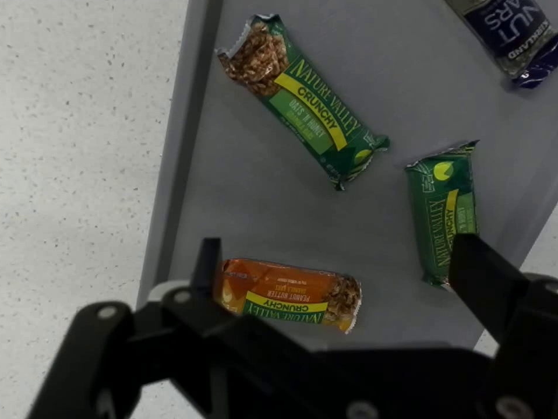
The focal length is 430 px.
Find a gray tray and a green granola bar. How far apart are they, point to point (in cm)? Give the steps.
Gray tray: at (396, 52), depth ≈ 29.0 cm
Green granola bar: at (264, 62), depth ≈ 26.4 cm
Difference in the image plane ≈ 9.2 cm
Depth difference = 29.0 − 26.4 = 2.6 cm
Straight-line distance = √(difference in the image plane² + depth difference²) = √(9.2² + 2.6²) = 9.6 cm
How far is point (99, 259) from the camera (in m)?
0.338
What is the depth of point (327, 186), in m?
0.327
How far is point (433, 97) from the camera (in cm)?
30.5
